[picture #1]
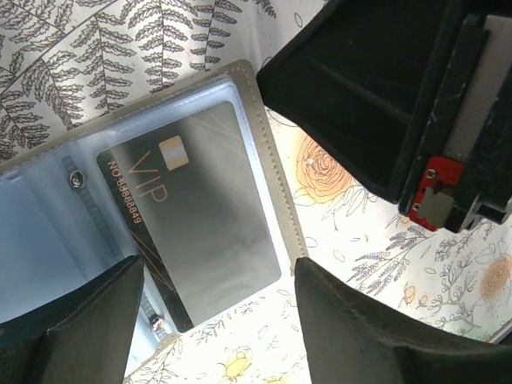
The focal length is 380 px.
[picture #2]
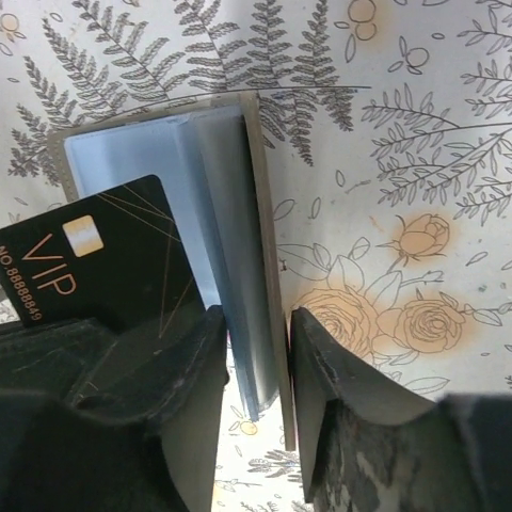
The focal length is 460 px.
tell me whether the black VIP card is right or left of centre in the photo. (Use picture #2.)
left
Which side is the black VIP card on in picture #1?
left
